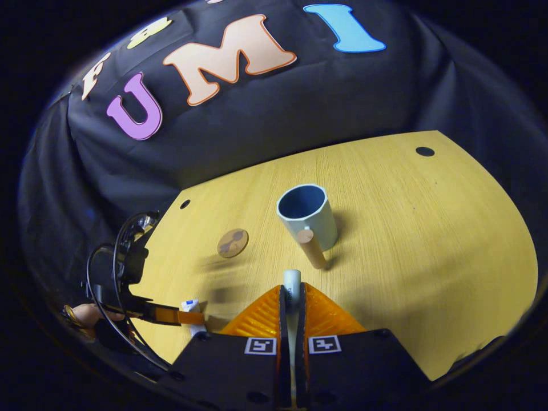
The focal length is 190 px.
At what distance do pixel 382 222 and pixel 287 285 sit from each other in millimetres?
231

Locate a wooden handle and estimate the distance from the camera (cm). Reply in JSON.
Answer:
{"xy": [311, 248], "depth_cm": 21.6}

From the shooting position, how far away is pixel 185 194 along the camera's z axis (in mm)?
777

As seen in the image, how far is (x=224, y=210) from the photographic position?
530 mm

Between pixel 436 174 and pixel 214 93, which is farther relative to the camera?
pixel 214 93

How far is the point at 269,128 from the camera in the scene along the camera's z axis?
0.56 meters

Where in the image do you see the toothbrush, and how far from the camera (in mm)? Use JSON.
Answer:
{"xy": [291, 281], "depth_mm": 133}

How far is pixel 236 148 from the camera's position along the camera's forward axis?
2.082 feet

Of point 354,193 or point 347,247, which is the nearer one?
point 347,247

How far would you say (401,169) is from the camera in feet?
1.13

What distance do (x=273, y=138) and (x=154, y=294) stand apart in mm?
672

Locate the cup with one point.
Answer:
(307,214)

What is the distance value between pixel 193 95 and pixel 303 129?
0.41m

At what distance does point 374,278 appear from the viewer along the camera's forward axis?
21.3cm

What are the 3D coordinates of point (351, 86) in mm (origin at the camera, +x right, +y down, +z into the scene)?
(218, -410, 402)

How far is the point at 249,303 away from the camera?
27.3cm

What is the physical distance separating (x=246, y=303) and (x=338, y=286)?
159mm

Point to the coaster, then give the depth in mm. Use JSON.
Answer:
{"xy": [232, 244], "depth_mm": 401}

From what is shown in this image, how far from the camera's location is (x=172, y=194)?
2.668ft

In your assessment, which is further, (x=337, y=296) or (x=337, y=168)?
(x=337, y=168)

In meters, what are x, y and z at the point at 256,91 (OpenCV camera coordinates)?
(-0.064, -0.402, 0.466)
